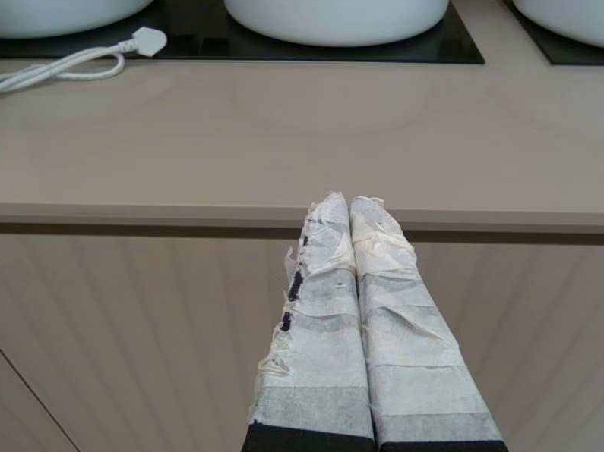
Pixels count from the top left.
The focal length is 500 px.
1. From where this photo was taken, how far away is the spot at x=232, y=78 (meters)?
It's 0.578m away.
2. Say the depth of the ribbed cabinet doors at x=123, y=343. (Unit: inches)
Estimated at 21.9in.
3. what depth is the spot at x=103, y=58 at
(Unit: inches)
I'd say 23.8in.
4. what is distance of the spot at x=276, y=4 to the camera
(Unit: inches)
It's 23.8in away.
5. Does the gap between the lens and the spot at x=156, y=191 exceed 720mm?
nope
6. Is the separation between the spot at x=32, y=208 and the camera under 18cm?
nope
